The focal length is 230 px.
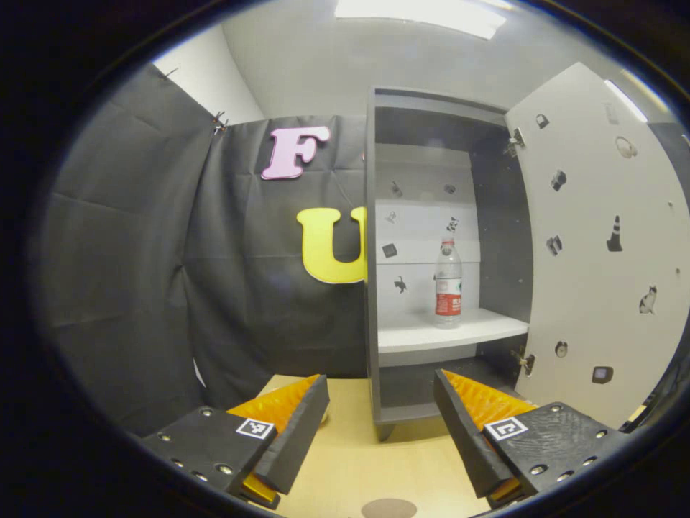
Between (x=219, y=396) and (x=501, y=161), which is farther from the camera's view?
(x=219, y=396)

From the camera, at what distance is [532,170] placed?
35.3 cm

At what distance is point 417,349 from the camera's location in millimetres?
388

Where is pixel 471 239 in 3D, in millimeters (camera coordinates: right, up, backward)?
(413, 74, -672)

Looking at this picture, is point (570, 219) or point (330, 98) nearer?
point (570, 219)

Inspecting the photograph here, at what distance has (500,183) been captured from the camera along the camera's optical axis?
1.659ft

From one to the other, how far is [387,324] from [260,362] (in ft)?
1.967

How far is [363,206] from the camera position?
0.854 meters

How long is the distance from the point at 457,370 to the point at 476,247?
0.450 m

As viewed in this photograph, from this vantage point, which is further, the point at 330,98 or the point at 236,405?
the point at 330,98

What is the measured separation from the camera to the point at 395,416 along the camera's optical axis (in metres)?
0.379

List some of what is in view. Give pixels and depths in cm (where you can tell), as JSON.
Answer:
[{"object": "cabinet", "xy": [425, 252], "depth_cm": 68.3}, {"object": "tan wooden bench", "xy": [361, 460]}]

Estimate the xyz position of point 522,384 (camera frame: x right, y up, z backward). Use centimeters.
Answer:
(39.9, -34.1, -33.8)

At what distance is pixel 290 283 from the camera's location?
808 mm

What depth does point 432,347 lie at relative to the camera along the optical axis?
387 mm

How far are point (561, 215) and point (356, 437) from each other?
768 millimetres

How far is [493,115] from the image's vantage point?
0.405 metres

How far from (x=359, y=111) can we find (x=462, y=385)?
257.3 centimetres
